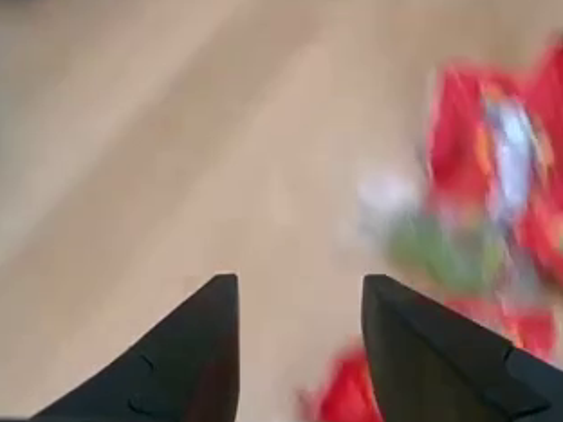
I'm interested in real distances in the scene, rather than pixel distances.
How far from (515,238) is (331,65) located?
12.4cm

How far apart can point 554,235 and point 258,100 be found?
0.14m

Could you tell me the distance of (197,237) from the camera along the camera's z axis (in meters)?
0.24

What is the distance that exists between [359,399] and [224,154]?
123 mm

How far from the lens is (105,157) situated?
26.4 centimetres

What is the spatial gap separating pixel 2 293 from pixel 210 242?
0.09m

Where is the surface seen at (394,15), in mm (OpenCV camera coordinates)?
(60, -105, 317)

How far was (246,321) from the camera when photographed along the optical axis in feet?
0.75

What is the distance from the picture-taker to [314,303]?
0.23m

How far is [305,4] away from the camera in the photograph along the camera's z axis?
31.9cm

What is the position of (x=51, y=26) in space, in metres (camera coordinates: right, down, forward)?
(-0.124, -0.100, 0.306)

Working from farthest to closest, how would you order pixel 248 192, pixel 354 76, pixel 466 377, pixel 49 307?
pixel 354 76, pixel 248 192, pixel 49 307, pixel 466 377

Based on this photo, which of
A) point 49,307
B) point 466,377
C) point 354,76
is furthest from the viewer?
point 354,76

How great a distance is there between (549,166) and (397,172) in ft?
0.20

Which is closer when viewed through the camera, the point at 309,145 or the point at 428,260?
the point at 428,260

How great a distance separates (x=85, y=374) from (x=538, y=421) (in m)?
0.19

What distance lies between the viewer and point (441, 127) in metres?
0.26

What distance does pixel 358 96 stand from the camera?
0.942 feet

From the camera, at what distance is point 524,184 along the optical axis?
24.3 centimetres

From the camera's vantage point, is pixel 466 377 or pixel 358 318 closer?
pixel 466 377

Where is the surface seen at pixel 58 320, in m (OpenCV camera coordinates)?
(-0.088, 0.043, 0.225)

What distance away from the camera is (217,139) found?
0.889ft

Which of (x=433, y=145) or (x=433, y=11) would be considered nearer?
(x=433, y=145)
